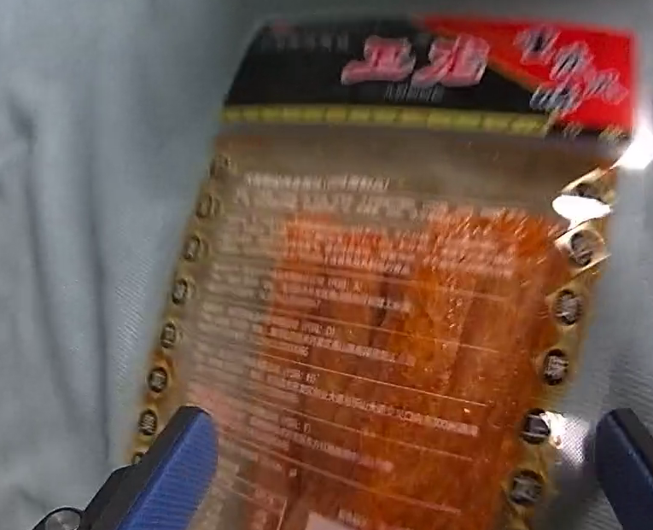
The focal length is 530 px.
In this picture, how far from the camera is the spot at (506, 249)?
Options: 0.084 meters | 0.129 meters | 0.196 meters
0.129 meters
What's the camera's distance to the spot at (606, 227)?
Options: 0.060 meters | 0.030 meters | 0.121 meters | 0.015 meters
0.121 meters
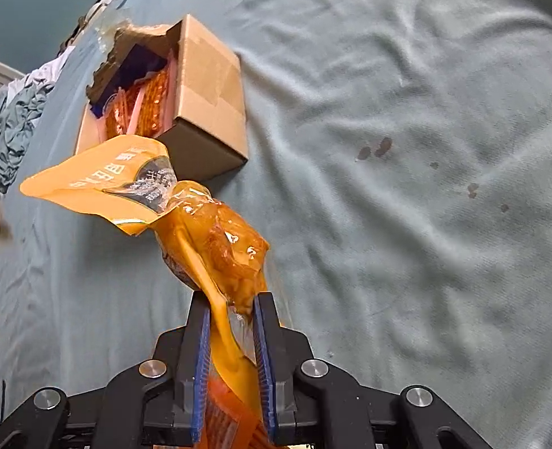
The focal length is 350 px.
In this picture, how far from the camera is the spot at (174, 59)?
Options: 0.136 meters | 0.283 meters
0.283 meters
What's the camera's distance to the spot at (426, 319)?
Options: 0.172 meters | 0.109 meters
0.172 meters
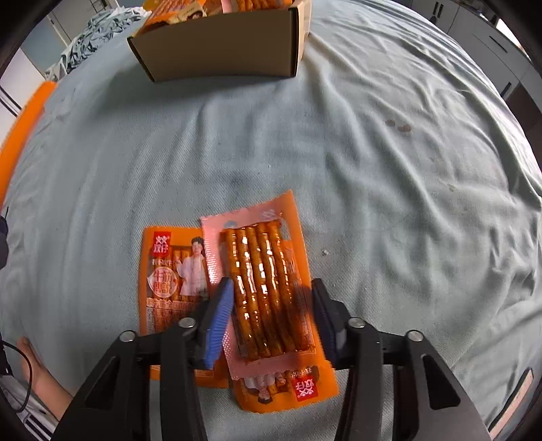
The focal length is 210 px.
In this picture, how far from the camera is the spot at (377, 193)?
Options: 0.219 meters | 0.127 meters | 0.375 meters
0.127 meters
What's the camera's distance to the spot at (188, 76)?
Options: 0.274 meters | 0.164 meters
0.164 meters
